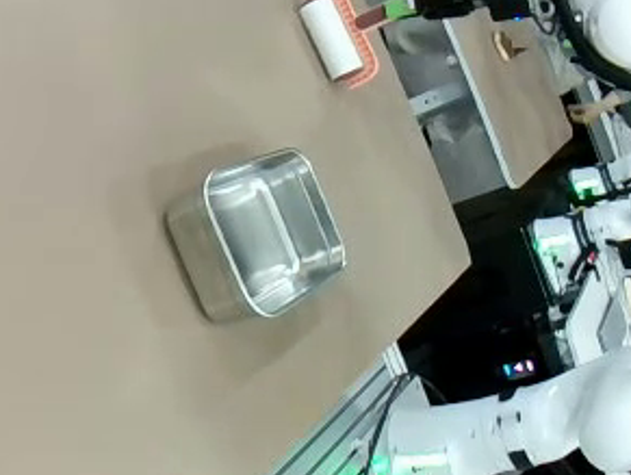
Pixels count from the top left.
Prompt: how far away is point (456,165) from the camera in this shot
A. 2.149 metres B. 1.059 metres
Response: A

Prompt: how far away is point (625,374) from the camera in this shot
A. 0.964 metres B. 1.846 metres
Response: A

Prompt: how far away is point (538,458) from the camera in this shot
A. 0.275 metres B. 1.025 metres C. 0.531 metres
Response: B

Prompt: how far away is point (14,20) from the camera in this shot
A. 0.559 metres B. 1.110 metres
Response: A

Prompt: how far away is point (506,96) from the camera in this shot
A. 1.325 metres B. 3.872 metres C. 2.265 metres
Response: C

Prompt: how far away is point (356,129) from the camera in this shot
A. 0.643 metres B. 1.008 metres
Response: B

